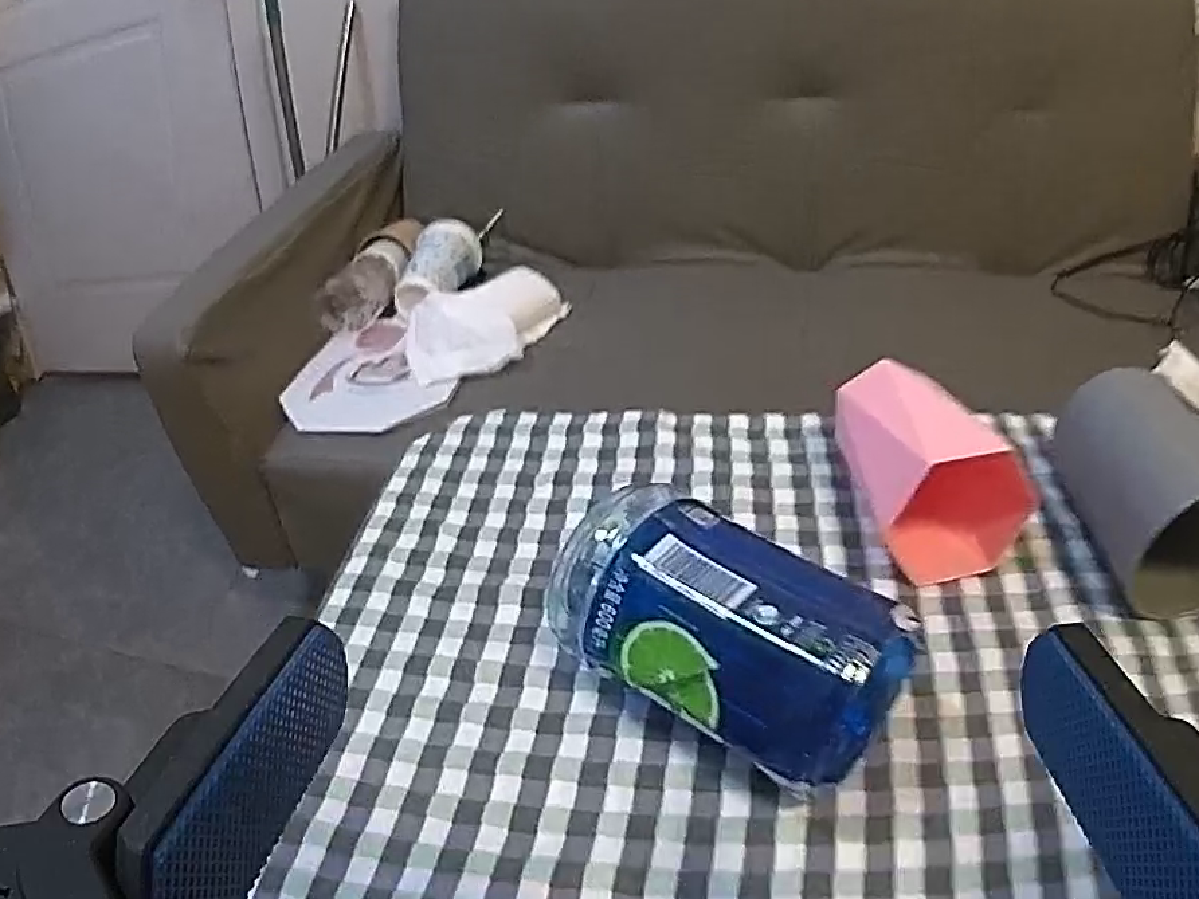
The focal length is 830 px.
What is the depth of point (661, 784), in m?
0.250
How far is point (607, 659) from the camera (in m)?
0.254
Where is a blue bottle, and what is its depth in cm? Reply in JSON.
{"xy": [768, 651], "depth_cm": 22.4}
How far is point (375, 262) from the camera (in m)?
1.011
